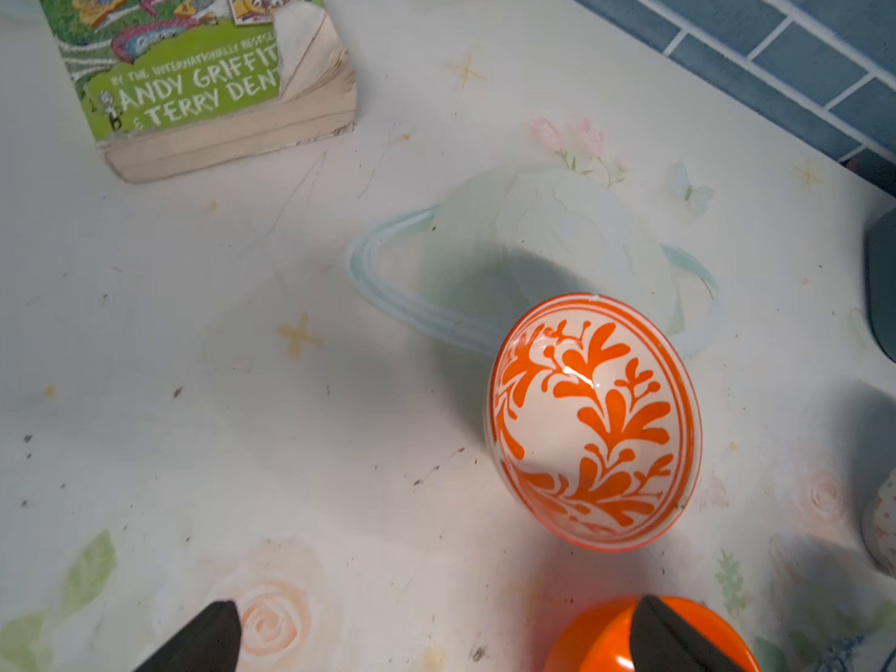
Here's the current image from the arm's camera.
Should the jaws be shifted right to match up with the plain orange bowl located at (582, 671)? Yes.
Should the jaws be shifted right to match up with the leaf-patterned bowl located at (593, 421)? Yes.
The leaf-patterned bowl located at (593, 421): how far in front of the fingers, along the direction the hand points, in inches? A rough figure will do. About 5 inches.
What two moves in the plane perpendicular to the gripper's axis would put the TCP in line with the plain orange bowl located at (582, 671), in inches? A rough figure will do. Right: 2 inches / down: 4 inches.
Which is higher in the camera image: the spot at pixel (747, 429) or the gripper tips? The spot at pixel (747, 429).
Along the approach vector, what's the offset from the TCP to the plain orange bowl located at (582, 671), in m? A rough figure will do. About 0.04 metres.
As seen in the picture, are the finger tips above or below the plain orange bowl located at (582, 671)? Above.
